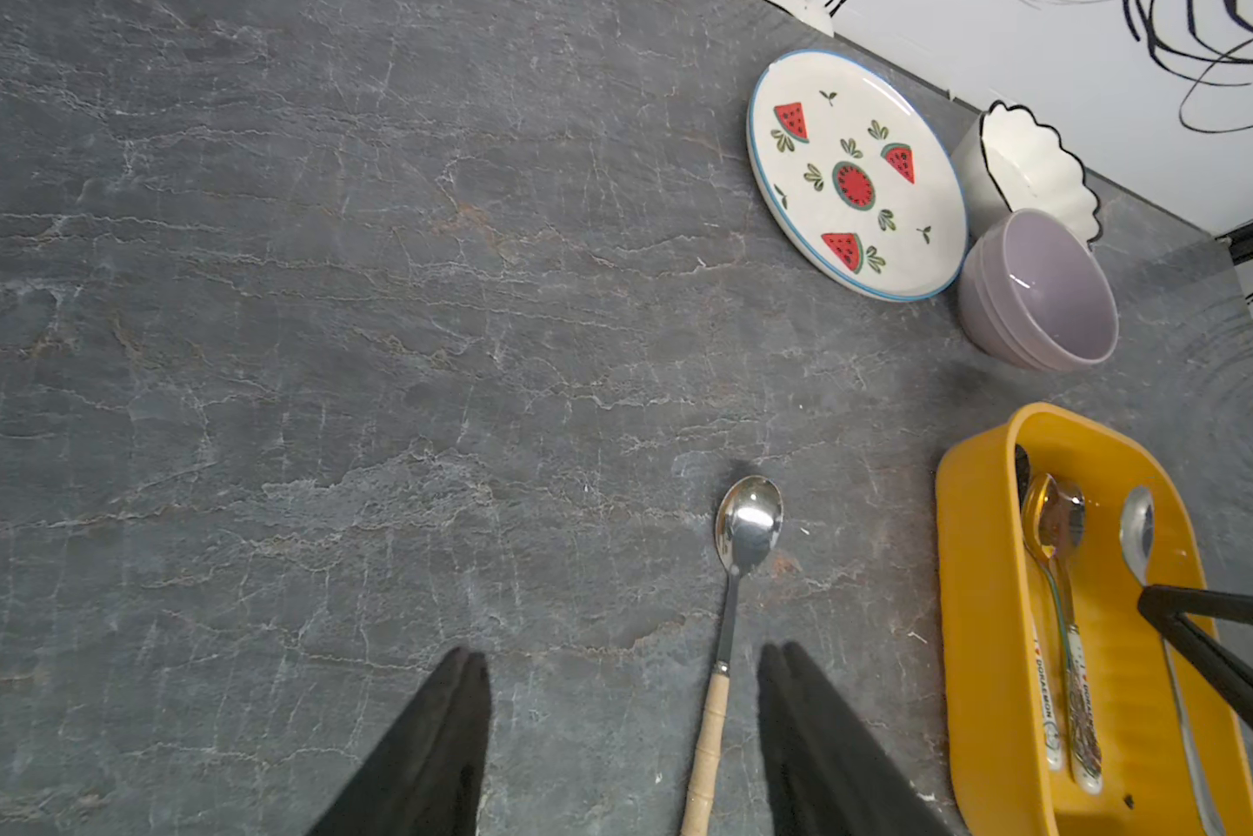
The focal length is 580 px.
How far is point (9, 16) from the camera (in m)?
0.28
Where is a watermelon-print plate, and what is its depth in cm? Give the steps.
Position in the image: (856, 182)
Endpoints: (770, 64), (940, 291)
Apparent size = √((940 − 770)² + (291 − 64)²) = 284 px
Real size ≈ 20.5 cm
Depth = focal length × real size ÷ apparent size = 580 × 20.5 ÷ 284 = 41.9 cm
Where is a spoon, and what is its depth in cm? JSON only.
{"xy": [752, 504], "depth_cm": 33.3}
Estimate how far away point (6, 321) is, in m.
0.24
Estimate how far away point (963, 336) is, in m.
0.45
